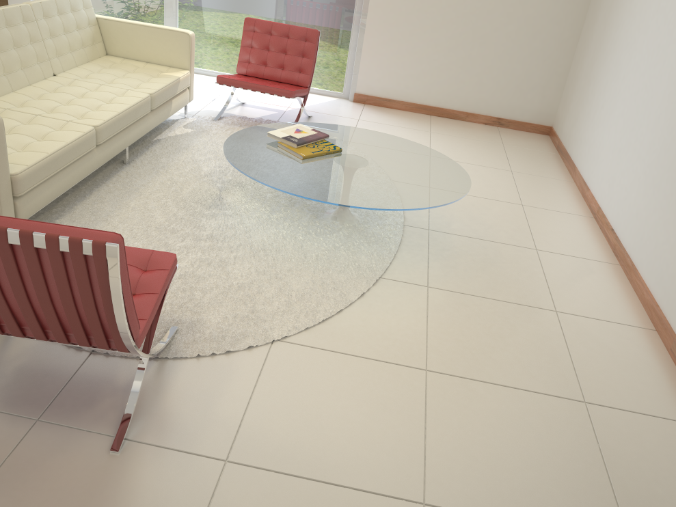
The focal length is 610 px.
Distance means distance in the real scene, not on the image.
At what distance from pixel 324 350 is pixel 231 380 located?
45cm

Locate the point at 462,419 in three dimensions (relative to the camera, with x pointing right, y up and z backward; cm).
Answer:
(50, -67, -250)

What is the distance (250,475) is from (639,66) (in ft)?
12.2

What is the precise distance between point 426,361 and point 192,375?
1038 mm

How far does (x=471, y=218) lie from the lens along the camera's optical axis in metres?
4.18

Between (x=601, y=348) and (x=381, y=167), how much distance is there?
5.20ft

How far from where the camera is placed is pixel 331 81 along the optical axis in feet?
20.7

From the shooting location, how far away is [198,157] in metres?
4.45

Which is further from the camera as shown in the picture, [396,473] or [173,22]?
[173,22]

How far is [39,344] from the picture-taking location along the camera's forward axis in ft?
8.32

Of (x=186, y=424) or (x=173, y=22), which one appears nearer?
(x=186, y=424)

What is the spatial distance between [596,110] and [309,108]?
260cm

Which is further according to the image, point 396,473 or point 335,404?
point 335,404

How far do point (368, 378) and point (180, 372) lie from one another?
0.79m

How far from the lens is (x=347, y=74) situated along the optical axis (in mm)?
6233

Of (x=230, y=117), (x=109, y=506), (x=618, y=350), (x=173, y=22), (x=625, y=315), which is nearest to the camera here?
(x=109, y=506)

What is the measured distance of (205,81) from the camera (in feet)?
20.4

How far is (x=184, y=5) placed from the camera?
6133mm

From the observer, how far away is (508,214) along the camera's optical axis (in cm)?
431

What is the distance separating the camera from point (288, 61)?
530 cm

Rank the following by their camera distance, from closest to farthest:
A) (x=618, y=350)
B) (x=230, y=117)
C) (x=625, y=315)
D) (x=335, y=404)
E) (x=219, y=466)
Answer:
(x=219, y=466)
(x=335, y=404)
(x=618, y=350)
(x=625, y=315)
(x=230, y=117)

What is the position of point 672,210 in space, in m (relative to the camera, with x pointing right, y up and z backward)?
(1.84, 0.24, -3.31)

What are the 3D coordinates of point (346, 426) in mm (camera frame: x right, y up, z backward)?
(34, -664, -2382)
